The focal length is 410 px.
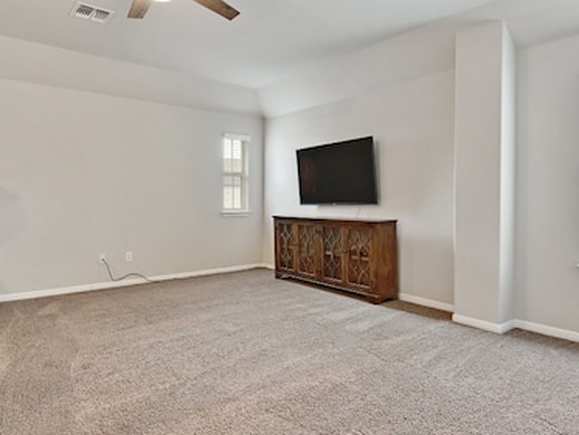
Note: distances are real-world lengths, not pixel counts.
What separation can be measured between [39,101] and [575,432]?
5477 millimetres

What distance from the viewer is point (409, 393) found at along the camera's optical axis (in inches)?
94.3

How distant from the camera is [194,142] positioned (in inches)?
230

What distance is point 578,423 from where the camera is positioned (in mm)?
2084

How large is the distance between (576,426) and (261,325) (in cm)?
229

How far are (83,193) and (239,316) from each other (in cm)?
258

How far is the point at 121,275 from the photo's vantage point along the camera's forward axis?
527 centimetres

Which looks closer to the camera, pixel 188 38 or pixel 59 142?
pixel 188 38

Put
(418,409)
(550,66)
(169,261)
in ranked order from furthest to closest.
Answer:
(169,261)
(550,66)
(418,409)

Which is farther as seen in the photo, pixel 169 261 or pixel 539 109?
pixel 169 261

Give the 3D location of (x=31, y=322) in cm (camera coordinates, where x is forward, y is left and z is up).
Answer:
(376, 232, -94)

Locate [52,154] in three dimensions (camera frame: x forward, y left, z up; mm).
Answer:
(4741, 2738, 734)

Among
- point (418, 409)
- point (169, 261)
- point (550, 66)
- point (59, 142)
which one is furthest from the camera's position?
point (169, 261)

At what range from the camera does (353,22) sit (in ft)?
11.9

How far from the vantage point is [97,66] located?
4.58m

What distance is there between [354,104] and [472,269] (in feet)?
8.09

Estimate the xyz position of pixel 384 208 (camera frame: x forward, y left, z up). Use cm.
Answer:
(479, -111, 11)

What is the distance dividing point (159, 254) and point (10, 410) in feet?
11.2

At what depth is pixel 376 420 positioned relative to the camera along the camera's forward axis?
212 centimetres

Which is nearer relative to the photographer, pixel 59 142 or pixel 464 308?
pixel 464 308

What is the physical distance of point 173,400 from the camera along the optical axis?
92.3 inches

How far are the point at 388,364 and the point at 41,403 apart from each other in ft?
6.87

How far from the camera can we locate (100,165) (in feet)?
16.6
